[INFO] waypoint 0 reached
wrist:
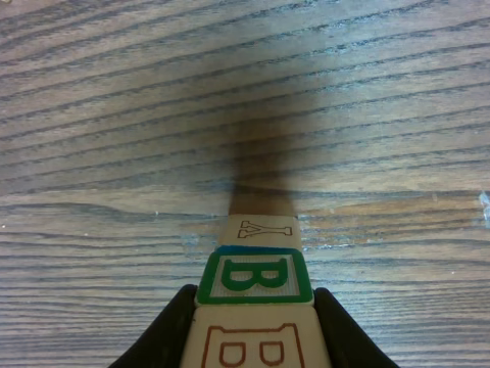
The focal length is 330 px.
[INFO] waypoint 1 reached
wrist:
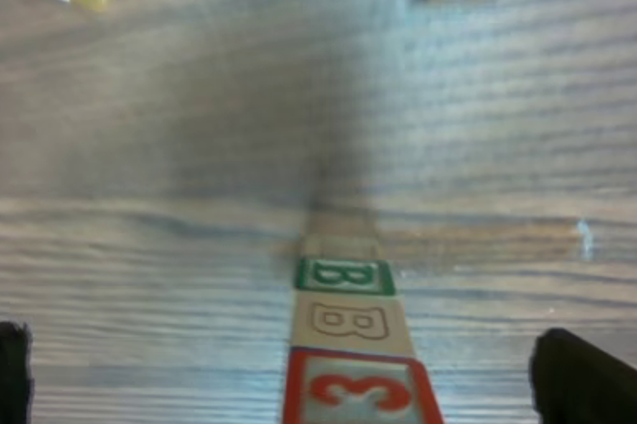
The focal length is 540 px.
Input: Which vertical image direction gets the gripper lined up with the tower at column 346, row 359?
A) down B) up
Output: A
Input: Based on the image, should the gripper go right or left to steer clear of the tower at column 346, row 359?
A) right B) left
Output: B
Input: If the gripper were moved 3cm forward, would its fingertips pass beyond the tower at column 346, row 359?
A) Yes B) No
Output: A
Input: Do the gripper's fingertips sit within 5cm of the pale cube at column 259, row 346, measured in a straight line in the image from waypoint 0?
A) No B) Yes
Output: B
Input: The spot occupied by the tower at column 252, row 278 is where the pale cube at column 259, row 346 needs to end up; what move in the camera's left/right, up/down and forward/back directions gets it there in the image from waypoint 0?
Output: Left 0.2cm, up 0.9cm, forward 2.1cm.
